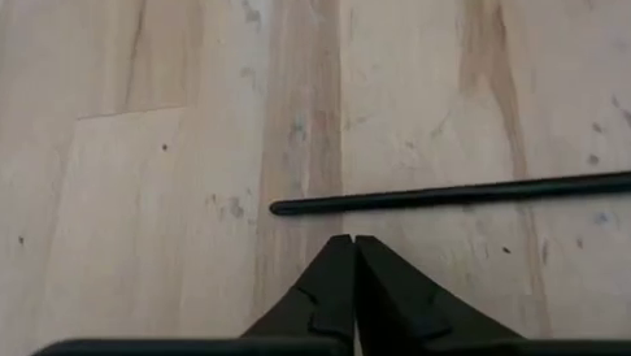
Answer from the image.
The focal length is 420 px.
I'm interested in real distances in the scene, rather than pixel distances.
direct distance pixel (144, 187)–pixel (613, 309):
14.2 cm
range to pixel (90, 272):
14.3 cm
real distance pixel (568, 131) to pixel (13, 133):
20.0 cm
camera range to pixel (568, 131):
11.6 cm
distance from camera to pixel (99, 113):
16.0 cm
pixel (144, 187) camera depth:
14.7 cm
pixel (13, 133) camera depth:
16.9 cm
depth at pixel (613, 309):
10.1 cm
